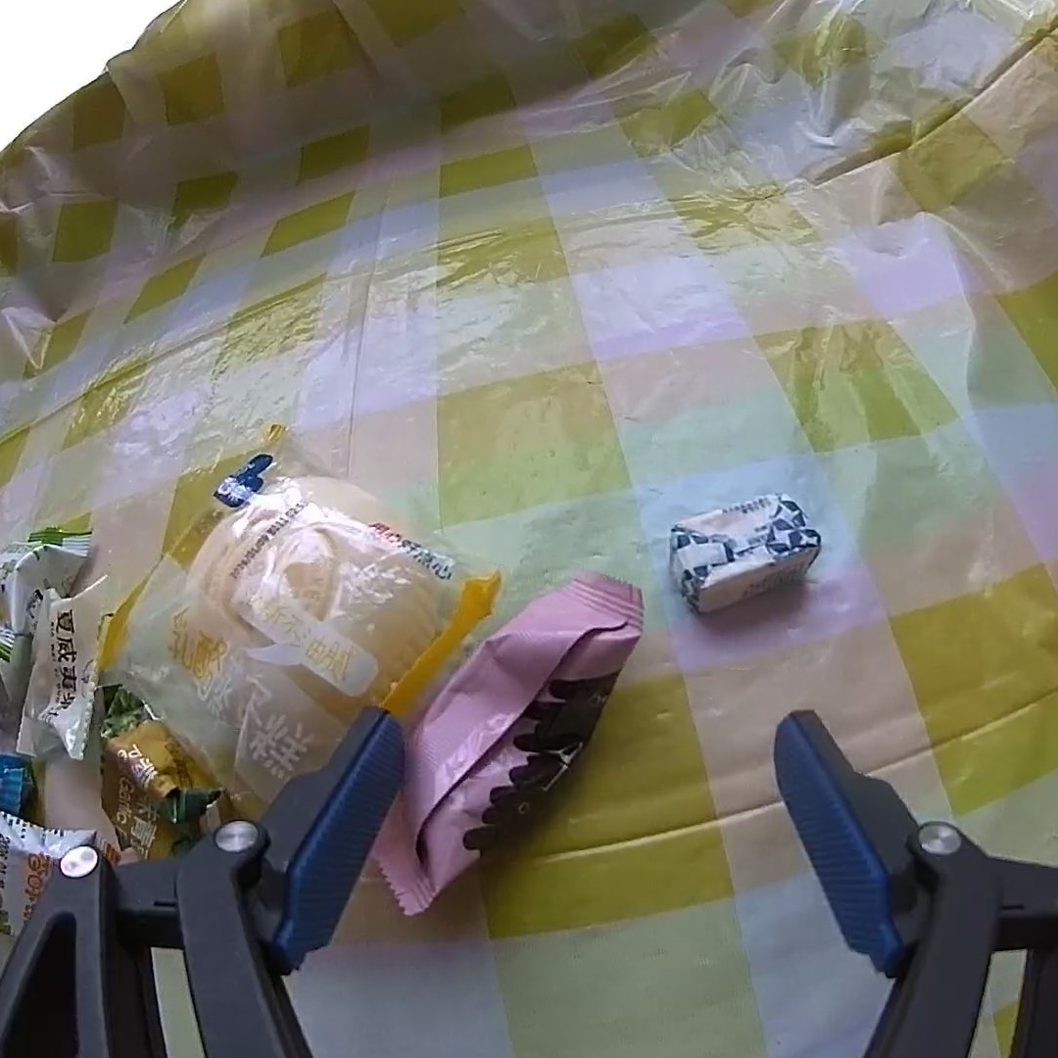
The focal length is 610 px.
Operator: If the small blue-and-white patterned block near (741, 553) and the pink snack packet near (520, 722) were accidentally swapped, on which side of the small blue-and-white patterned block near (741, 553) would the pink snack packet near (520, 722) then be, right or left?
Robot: right
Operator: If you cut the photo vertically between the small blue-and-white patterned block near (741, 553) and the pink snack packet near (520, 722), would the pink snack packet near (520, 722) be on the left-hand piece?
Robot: yes
